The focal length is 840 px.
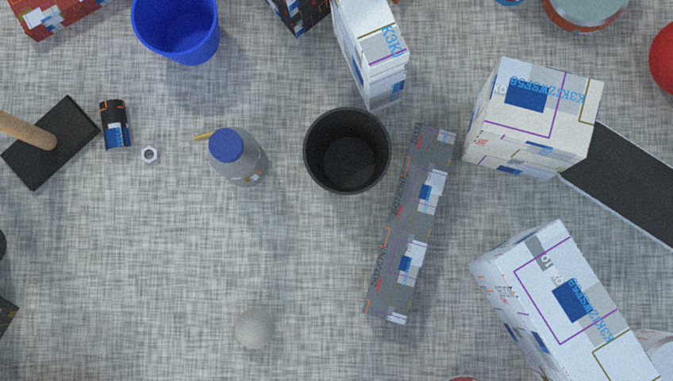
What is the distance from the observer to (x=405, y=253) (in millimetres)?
826

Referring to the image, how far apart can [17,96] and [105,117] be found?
0.11 m

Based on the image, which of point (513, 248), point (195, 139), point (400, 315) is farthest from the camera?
point (195, 139)

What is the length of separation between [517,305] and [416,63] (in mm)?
306

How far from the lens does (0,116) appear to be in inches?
29.18

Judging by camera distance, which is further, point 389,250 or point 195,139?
point 195,139

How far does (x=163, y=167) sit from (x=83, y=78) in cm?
13.1

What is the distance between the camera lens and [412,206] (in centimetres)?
83.1

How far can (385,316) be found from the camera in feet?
2.69

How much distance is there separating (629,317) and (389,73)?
1.167ft

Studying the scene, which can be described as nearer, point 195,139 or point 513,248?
point 513,248

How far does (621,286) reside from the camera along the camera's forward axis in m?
0.85

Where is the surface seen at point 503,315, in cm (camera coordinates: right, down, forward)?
(16.1, 12.0, 81.3)

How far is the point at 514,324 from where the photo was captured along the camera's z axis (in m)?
0.77

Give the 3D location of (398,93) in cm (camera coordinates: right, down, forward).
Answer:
(6.1, -9.6, 83.4)

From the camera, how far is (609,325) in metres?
0.66

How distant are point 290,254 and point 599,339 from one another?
0.33 metres

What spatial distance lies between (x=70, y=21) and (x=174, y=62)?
119 millimetres

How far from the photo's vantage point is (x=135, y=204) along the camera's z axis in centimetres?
88.0

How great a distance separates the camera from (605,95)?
873 millimetres

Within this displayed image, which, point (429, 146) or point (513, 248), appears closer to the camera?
point (513, 248)

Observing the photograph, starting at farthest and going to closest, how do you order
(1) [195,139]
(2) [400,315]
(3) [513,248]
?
(1) [195,139] → (2) [400,315] → (3) [513,248]

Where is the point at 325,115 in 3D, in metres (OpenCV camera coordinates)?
(-0.010, -0.071, 0.799)
